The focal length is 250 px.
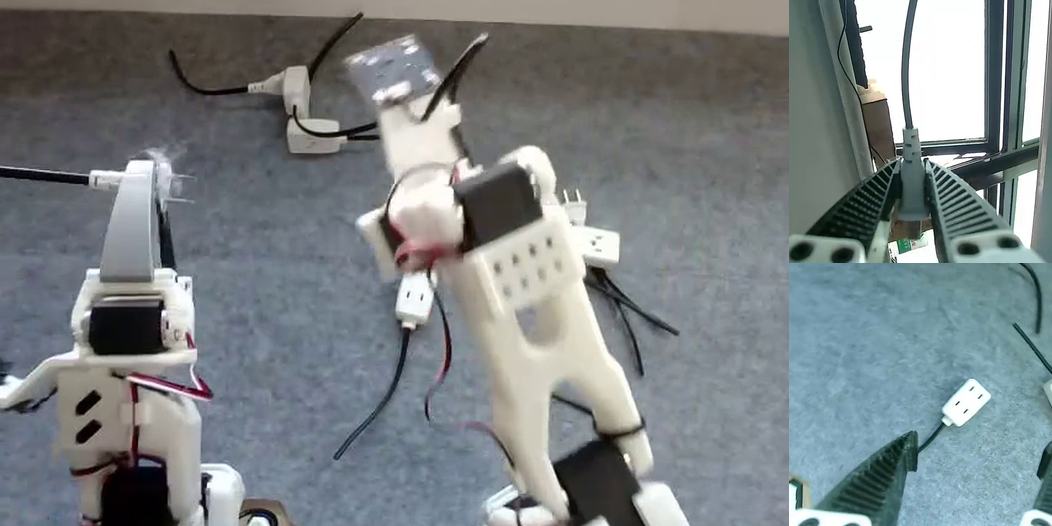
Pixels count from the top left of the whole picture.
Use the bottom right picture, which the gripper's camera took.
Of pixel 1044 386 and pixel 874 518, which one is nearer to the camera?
pixel 874 518

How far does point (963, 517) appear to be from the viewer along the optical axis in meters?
0.284

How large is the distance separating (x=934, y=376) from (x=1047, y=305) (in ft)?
0.486

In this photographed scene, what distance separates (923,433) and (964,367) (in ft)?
0.288

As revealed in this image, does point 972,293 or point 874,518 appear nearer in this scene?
point 874,518

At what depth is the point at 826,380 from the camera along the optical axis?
0.279m

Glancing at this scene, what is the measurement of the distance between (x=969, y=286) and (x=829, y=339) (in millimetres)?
164

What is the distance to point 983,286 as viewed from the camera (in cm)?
26.8

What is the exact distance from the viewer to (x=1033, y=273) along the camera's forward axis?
265 mm

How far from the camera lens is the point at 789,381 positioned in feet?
0.922

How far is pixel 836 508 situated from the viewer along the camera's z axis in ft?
0.271

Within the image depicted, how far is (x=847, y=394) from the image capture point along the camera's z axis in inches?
10.99

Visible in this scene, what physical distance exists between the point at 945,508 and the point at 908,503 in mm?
43

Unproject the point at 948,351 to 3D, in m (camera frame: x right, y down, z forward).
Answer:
(0.031, -0.048, 0.273)

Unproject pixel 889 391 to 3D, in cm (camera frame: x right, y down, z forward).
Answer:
(-3.5, -0.3, 27.8)

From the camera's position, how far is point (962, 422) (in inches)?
10.40
